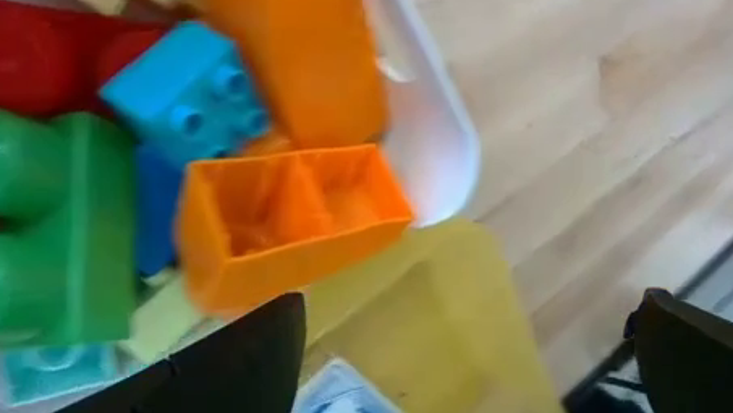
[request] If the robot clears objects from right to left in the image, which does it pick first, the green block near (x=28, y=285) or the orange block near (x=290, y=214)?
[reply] the orange block
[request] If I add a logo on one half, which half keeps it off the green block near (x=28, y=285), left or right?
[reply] right
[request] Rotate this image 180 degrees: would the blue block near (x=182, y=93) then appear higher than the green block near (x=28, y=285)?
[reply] no
